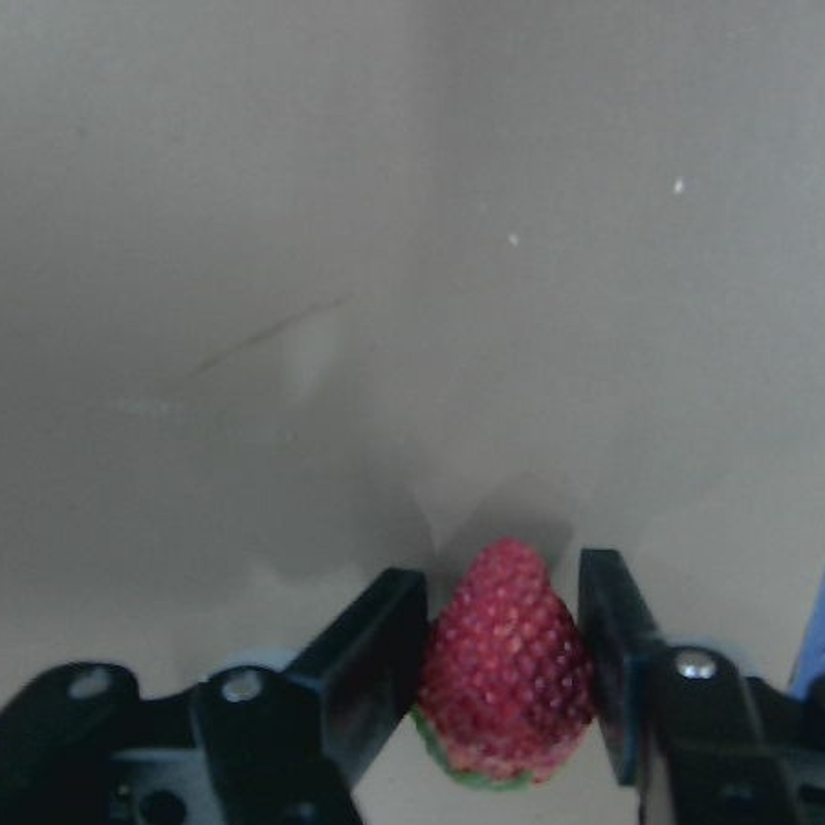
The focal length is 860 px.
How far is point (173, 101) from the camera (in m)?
0.104
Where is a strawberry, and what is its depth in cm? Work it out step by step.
Location: (505, 690)
Edges: (455, 593), (548, 778)
Span in pixels = sqrt((548 - 455)**2 + (778 - 593)**2) = 207 px
True span ~ 3.2 cm
Depth = focal length * true span / span in pixels = 860 * 3.2 / 207 = 13.3 cm
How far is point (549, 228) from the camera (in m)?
0.122
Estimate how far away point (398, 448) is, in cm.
13.5
